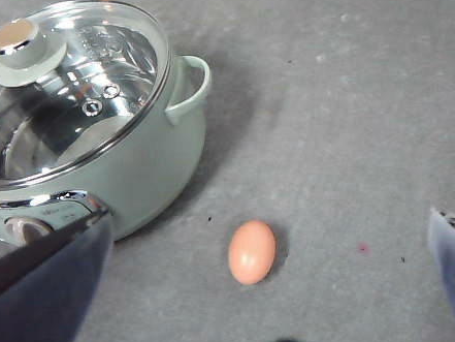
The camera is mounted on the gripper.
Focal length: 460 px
planar gripper move to the egg	left by 0.026 m / down by 0.177 m
forward reach from fingertips to the egg	0.227 m
